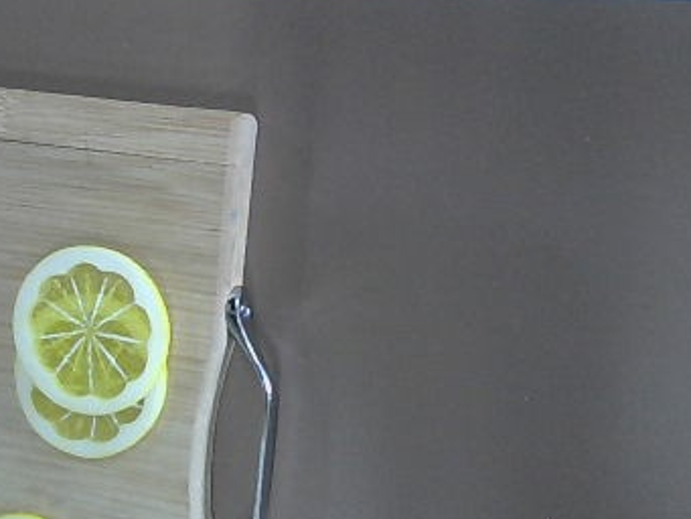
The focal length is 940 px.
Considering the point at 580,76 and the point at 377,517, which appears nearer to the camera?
the point at 580,76

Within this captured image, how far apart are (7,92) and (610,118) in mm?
213

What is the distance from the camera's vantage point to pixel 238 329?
329 millimetres

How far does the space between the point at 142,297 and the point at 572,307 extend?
0.478ft

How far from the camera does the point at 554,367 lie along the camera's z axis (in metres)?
0.322

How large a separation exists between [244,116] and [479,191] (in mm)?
85

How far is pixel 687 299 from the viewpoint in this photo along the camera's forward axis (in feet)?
1.017

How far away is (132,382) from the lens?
1.078ft

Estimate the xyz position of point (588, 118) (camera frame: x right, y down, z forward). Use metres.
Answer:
(0.080, -0.046, 0.308)

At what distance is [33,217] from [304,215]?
0.099 meters

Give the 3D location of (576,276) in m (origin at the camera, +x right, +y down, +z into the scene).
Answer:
(0.076, 0.005, 0.316)

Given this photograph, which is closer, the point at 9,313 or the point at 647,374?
the point at 647,374

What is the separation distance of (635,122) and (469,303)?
81 mm

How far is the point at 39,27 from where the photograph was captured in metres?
0.344

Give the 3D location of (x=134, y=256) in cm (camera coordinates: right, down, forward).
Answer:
(-7.5, -0.1, 33.0)

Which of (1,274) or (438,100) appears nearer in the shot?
(438,100)

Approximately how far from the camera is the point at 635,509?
323 mm

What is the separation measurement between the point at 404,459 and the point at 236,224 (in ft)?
0.331

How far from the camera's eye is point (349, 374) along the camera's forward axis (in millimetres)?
336

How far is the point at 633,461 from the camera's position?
0.321m

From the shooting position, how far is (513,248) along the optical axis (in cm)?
31.9
